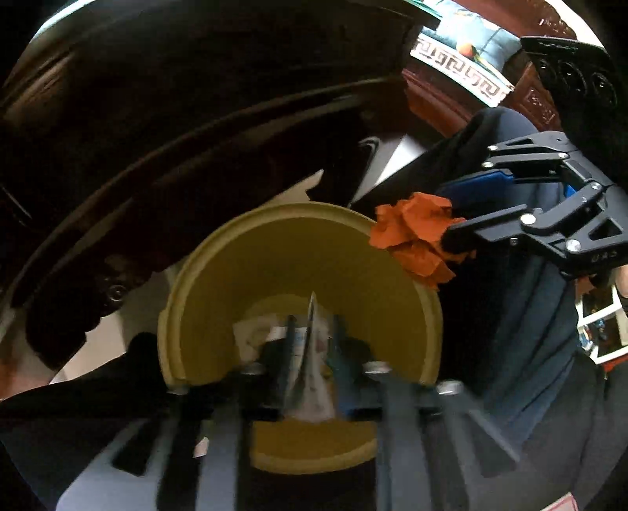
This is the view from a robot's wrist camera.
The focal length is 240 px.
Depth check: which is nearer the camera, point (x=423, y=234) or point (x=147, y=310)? Point (x=423, y=234).
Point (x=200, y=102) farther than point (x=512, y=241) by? About 49 mm.
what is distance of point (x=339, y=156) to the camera About 326 mm.
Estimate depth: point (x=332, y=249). About 338 mm.
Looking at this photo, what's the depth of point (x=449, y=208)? About 127 mm.
